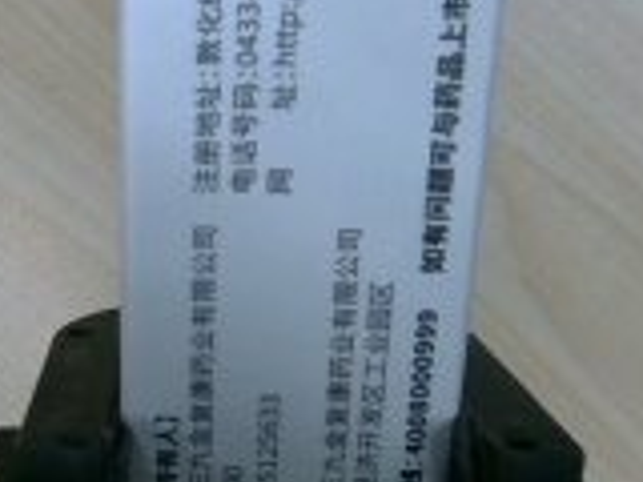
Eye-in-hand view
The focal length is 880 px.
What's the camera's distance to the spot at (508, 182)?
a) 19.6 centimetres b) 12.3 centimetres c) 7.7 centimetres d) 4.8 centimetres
a) 19.6 centimetres
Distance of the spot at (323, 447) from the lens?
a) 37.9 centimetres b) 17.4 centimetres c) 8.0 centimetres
c) 8.0 centimetres
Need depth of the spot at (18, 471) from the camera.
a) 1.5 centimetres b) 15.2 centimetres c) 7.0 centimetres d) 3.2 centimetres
c) 7.0 centimetres
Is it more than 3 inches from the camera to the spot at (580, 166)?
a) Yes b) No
a) Yes
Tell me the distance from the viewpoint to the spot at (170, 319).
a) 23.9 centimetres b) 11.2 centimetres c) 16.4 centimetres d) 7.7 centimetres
d) 7.7 centimetres
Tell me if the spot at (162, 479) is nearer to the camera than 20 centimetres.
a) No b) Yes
b) Yes
